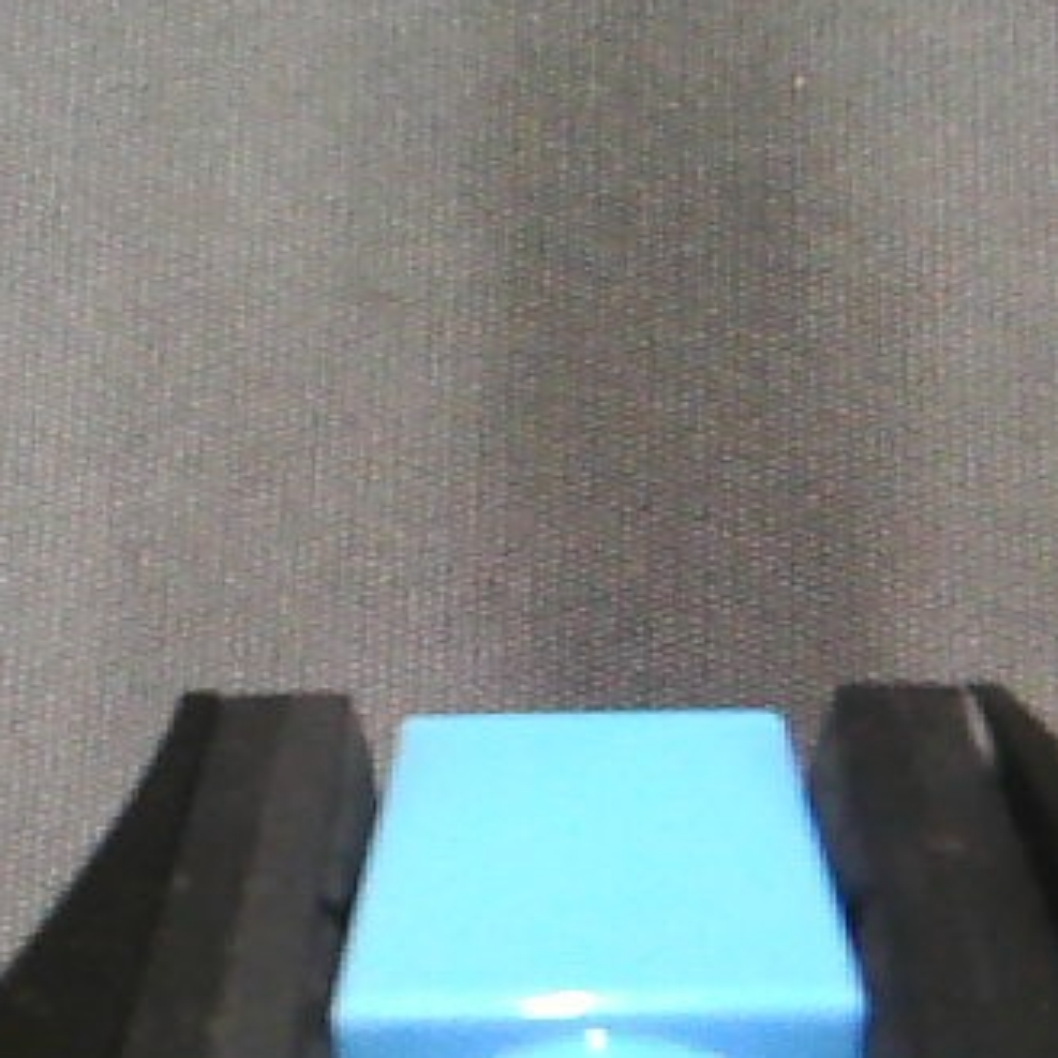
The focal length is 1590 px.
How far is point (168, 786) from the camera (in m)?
0.098
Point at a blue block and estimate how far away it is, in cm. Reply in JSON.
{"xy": [596, 914], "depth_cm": 8.7}
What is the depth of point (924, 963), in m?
0.081
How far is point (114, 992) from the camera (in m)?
0.080
